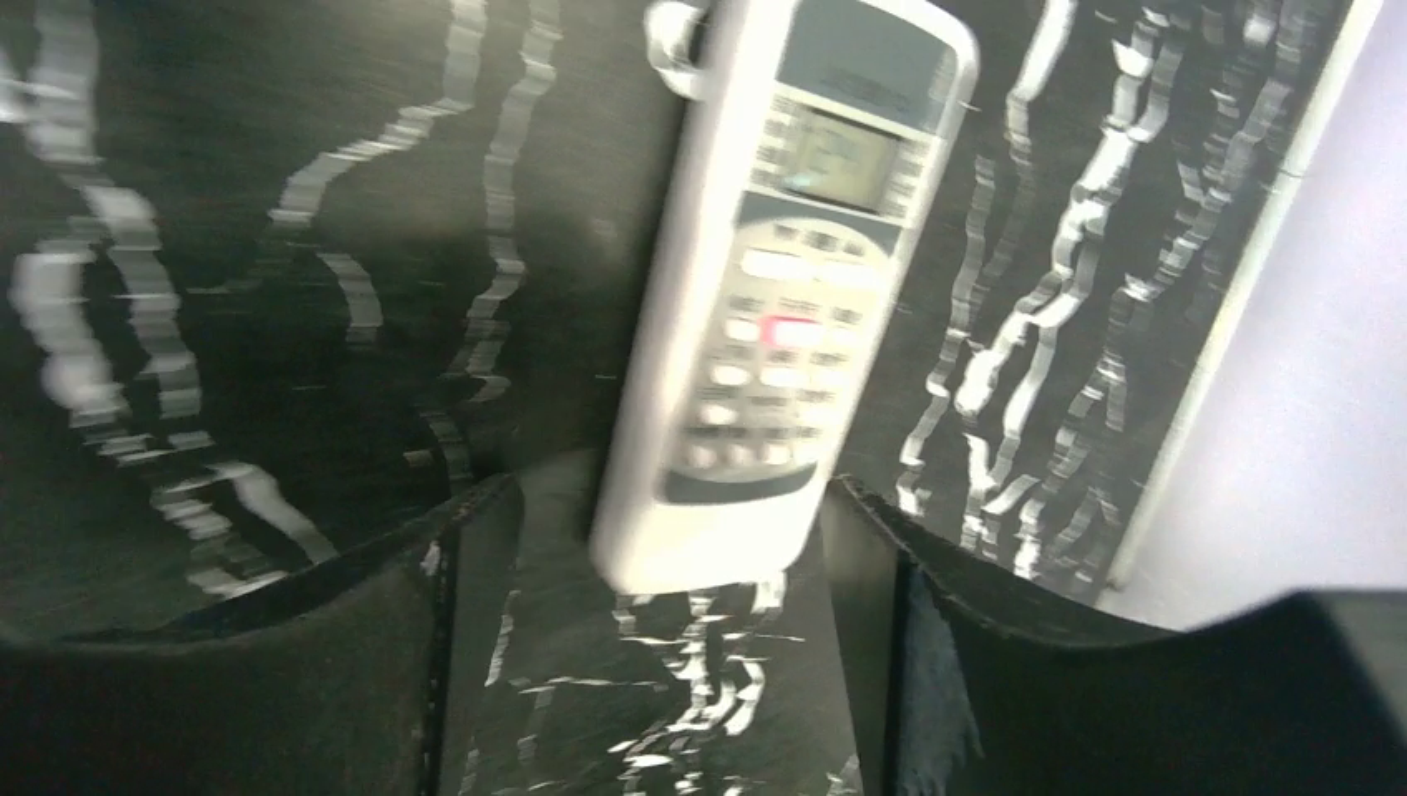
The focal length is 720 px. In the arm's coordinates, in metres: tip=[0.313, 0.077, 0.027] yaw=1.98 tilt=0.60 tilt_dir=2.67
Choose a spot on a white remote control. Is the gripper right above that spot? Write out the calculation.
White remote control: pixel (823, 123)
Where the gripper would land: (658, 481)
Error right in the picture ≈ 0.035 m
Error up in the picture ≈ 0.069 m
Picture right, in the arm's axes = (cos(yaw), sin(yaw)) = (cos(1.98), sin(1.98)) = (-0.398, 0.917)
Picture up, in the arm's axes = (-sin(yaw), cos(yaw)) = (-0.917, -0.398)
Move = error right · picture right + error up · picture up = 0.035 · (-0.398, 0.917) + 0.069 · (-0.917, -0.398) = (-0.077, 0.005) m
New position = tip + move = (0.313, 0.077) + (-0.077, 0.005) = (0.236, 0.082) m
Distance to move = √((-0.077)² + 0.005²) = 0.077 m
Lined up (within 0.02 m)? 0.077 ≥ 0.02, so no
